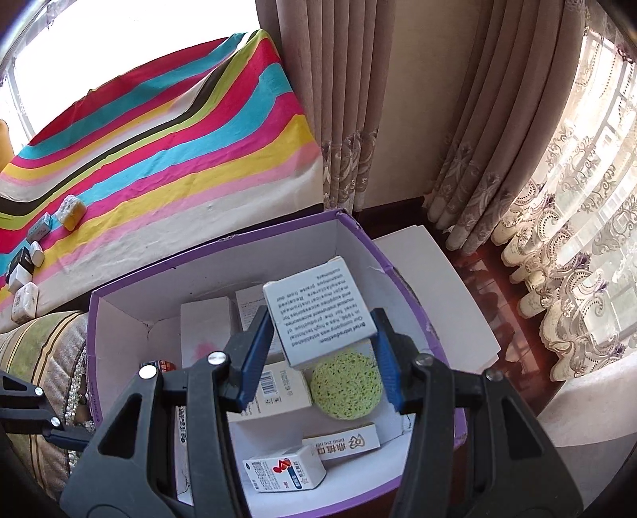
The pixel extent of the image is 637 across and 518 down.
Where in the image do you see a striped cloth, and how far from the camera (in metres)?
(159, 152), 0.321 metres

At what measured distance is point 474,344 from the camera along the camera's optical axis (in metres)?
0.27

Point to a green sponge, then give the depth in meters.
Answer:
[344,385], 0.230 meters

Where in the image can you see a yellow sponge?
[71,207]

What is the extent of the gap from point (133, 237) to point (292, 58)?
14.35 inches

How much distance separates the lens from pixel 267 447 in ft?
0.65

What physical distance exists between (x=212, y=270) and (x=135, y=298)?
10.5 centimetres

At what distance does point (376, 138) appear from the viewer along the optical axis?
65.9cm

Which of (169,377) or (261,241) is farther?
(261,241)

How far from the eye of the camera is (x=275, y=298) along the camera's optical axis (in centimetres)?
10.6

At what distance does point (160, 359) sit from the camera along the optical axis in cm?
24.4

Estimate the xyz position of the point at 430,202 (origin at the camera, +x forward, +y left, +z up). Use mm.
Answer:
(941, -450, 192)

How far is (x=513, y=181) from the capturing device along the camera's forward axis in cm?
53.9

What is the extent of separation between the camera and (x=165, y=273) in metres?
0.21

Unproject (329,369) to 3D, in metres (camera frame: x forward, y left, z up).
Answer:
(0.240, -0.007, -0.130)

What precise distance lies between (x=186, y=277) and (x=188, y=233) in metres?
0.05

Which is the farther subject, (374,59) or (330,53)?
(374,59)

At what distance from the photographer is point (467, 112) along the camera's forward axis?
579 millimetres

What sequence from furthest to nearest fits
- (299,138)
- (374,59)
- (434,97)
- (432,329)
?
(434,97)
(374,59)
(299,138)
(432,329)

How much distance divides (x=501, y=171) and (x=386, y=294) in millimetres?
626
